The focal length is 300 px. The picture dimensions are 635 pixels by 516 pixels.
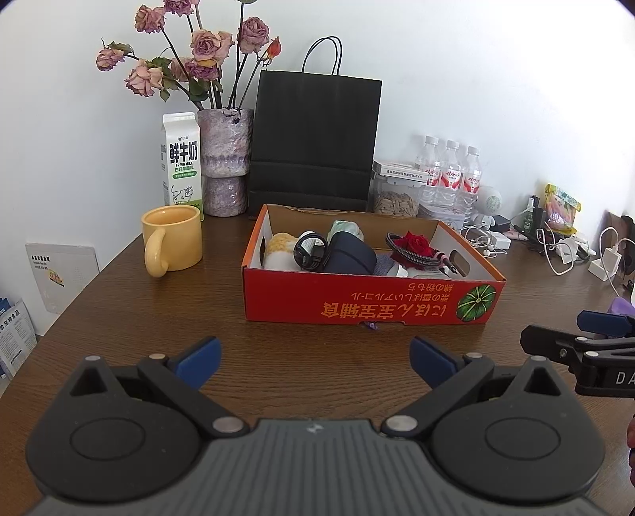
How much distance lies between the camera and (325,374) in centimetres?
27.4

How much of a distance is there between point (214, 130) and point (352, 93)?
288 millimetres

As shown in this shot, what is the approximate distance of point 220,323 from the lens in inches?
12.89

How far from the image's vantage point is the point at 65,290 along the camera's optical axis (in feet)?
2.705

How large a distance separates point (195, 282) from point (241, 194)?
303 mm

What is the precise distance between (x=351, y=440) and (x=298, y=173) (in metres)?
0.595

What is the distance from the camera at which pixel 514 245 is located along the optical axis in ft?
2.227

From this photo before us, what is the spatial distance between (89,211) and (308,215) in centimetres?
72.8

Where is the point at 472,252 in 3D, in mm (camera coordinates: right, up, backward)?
(241, 20, -414)

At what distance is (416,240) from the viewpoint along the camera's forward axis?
15.40 inches

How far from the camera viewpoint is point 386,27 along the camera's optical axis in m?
0.537

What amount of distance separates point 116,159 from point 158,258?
1.777ft

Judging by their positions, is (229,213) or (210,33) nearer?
(210,33)

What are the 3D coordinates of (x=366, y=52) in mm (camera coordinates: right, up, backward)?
(120, 510, -570)

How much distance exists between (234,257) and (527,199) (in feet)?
2.843

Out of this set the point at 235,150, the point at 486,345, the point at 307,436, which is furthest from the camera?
the point at 235,150

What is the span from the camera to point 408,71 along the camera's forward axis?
1.938 feet

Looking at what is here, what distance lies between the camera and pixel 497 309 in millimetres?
398

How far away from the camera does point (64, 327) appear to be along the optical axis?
0.878ft

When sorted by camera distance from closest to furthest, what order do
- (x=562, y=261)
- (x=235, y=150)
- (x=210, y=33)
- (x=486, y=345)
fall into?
(x=486, y=345) < (x=210, y=33) < (x=235, y=150) < (x=562, y=261)

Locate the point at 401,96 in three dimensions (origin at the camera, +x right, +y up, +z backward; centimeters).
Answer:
(20.8, 41.4, -62.2)

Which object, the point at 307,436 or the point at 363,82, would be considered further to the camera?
the point at 363,82
